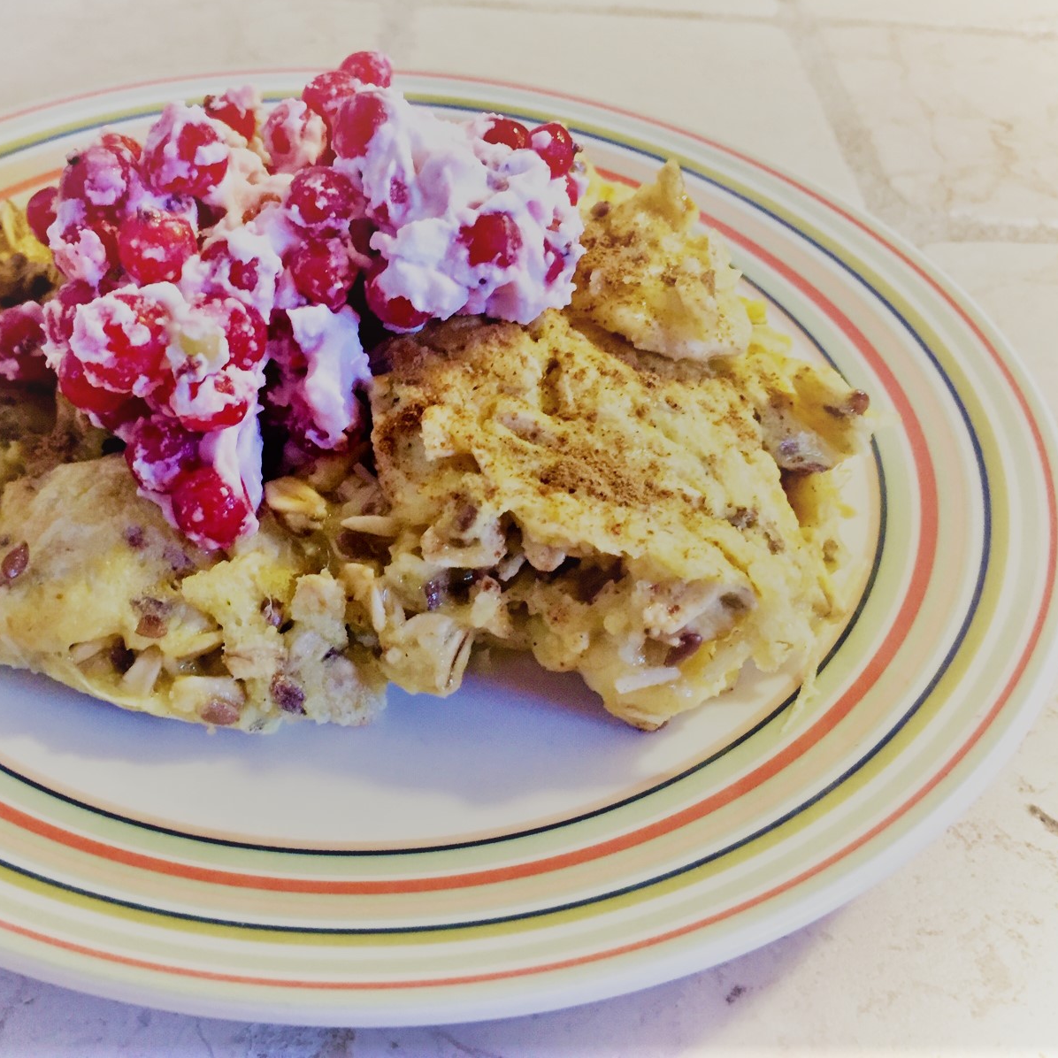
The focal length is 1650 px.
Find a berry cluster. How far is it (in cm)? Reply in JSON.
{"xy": [277, 273], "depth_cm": 23.0}
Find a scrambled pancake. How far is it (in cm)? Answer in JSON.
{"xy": [402, 540], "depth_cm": 22.7}
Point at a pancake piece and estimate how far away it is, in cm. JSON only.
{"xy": [58, 517], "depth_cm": 23.2}
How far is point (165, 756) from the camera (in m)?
0.226
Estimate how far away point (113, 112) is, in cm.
31.9
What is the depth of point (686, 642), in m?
0.221
